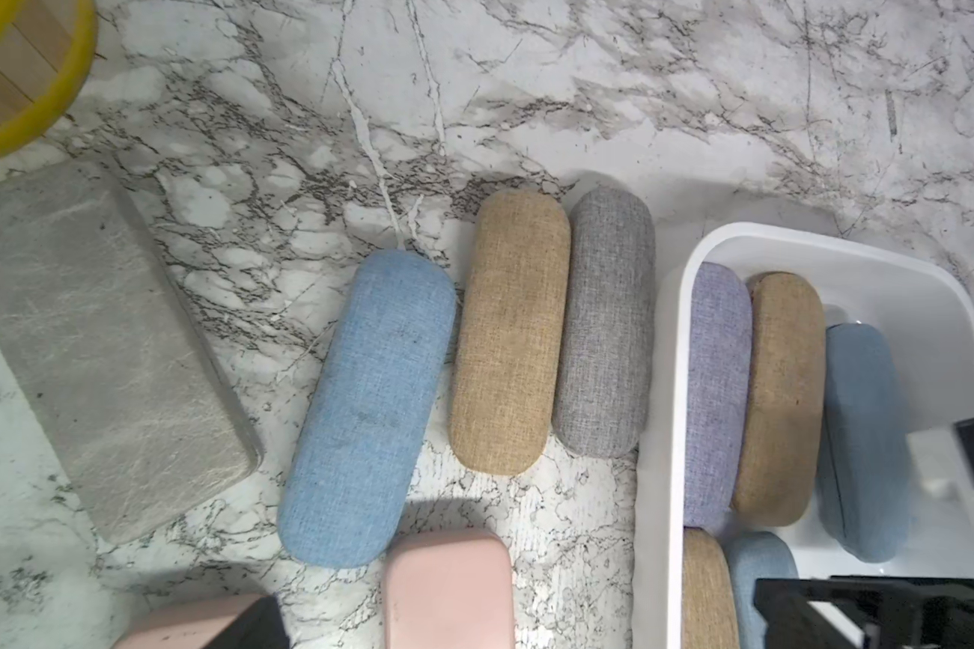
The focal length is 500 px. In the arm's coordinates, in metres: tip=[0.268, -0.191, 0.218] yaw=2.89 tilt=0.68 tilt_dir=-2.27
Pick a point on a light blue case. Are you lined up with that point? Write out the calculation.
Light blue case: at (363, 432)
Where the gripper would land if lowered vertically: (402, 482)
Gap right in the picture ≈ -0.021 m
Gap up in the picture ≈ 0.026 m
Picture right, in the arm's axes = (cos(yaw), sin(yaw)) = (cos(2.89), sin(2.89)) = (-0.969, 0.249)
Picture up, in the arm's axes = (-sin(yaw), cos(yaw)) = (-0.249, -0.969)
Move = gap right · picture right + gap up · picture up = -0.021 · (-0.969, 0.249) + 0.026 · (-0.249, -0.969) = (0.014, -0.030) m
Target = tip + move = (0.268, -0.191) + (0.014, -0.030) = (0.282, -0.221) m
Distance to move = √(0.014² + (-0.030)²) = 0.033 m
Lined up (within 0.02 m)? 0.033 ≥ 0.02, so no
